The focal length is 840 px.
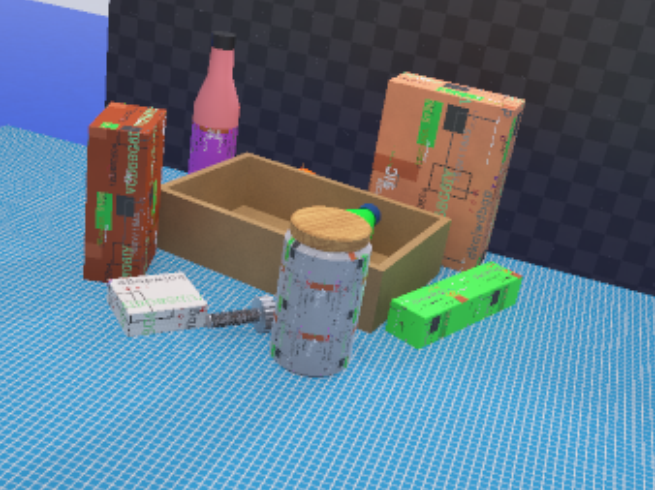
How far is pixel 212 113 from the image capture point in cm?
107.7

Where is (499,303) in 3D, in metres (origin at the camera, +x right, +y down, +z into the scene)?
(0.198, 0.067, 0.977)

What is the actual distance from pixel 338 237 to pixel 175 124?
91.8 centimetres

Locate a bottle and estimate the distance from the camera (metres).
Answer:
(216,109), 1.076 metres

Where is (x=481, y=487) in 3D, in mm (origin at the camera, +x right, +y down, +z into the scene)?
(126, 199, 692)

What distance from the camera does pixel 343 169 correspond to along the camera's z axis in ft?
4.939

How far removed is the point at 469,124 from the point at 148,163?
38.8 centimetres

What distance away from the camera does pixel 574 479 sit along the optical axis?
0.721 metres

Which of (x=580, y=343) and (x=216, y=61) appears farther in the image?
(x=216, y=61)

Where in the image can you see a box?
(452,305)

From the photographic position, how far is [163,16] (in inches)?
59.53

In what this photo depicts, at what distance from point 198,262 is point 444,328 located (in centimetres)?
29.5

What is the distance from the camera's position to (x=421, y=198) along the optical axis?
1.062 metres

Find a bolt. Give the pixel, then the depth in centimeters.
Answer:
(254,316), 84.5 centimeters

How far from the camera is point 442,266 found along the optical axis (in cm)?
108.2

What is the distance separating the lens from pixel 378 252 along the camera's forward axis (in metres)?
1.081

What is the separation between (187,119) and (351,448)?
992 millimetres

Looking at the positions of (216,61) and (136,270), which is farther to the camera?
(216,61)

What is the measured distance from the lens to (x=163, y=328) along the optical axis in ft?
2.722
